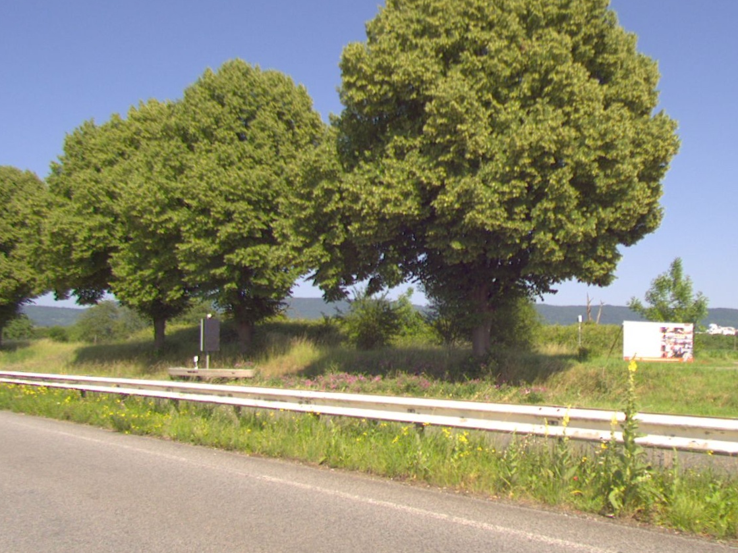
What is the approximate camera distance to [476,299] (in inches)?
1004

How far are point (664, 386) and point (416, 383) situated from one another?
816 centimetres

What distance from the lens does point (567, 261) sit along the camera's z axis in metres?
20.6

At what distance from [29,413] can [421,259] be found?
55.5ft

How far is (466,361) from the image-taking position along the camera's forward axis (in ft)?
85.6

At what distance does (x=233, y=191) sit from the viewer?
31922 mm

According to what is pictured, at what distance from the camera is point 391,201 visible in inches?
832

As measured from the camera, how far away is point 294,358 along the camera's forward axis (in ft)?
115

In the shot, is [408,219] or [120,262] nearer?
[408,219]

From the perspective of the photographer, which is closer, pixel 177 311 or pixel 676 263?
pixel 676 263

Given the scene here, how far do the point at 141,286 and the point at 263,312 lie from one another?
6569 millimetres

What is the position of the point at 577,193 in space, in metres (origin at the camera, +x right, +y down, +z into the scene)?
(6.11, -2.37, 18.92)

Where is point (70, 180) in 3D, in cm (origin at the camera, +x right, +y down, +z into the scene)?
(-1661, -516, 3933)

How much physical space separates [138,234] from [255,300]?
28.4 feet

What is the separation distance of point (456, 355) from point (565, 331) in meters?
27.5

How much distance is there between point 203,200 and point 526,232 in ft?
56.2

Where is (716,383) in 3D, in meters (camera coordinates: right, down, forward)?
(10.40, 3.10, 18.61)

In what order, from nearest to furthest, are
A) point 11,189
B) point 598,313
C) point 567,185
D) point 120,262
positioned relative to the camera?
1. point 567,185
2. point 120,262
3. point 598,313
4. point 11,189

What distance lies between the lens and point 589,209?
19.8m

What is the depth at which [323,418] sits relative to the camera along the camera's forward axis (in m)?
9.55

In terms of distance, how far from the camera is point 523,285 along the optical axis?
81.6 ft

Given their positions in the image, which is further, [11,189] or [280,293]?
[11,189]

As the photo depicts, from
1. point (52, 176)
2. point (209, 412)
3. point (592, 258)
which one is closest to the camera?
point (209, 412)
